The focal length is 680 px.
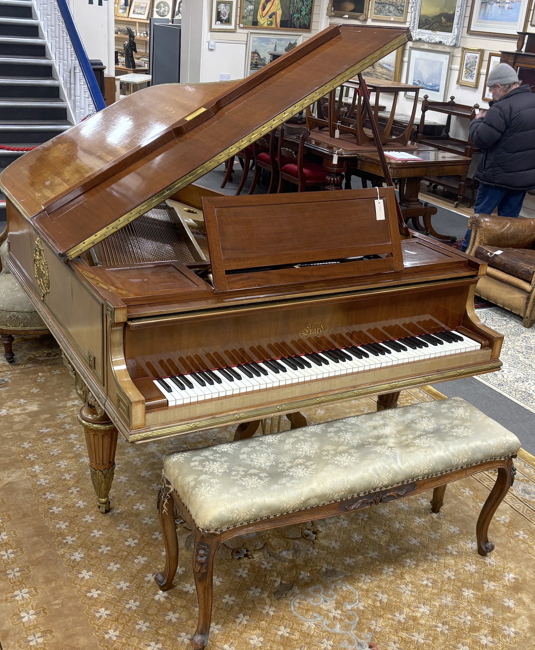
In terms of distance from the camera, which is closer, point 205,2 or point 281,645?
point 281,645

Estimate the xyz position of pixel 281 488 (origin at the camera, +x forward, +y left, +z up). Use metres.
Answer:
(2.33, -0.05, -0.56)

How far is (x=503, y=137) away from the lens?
642cm

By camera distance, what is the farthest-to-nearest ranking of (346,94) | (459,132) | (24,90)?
(346,94) > (459,132) > (24,90)

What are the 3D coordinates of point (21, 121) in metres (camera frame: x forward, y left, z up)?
(7.47, 2.71, 2.25)

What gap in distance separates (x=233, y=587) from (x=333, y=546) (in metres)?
0.51

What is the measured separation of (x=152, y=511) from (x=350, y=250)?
1.48 meters

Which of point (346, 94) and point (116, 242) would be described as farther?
point (346, 94)

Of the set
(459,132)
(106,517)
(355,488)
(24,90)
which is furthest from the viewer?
(459,132)

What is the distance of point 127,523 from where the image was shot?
9.87 ft

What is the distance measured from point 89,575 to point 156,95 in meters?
2.61

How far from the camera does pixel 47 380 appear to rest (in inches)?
160

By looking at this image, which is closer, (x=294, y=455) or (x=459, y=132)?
(x=294, y=455)

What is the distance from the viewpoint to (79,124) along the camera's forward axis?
388 centimetres

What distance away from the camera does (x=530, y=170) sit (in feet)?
21.2

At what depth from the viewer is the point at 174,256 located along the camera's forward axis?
10.6 feet

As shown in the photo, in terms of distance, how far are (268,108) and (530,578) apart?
2.23m

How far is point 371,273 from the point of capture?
2808 millimetres

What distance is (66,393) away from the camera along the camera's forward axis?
3950 mm

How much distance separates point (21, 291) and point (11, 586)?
6.58 feet

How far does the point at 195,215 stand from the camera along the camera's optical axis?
3753 millimetres

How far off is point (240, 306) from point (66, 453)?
4.87ft

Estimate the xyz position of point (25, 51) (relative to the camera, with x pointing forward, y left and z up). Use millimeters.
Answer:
(7891, 2808, 3181)
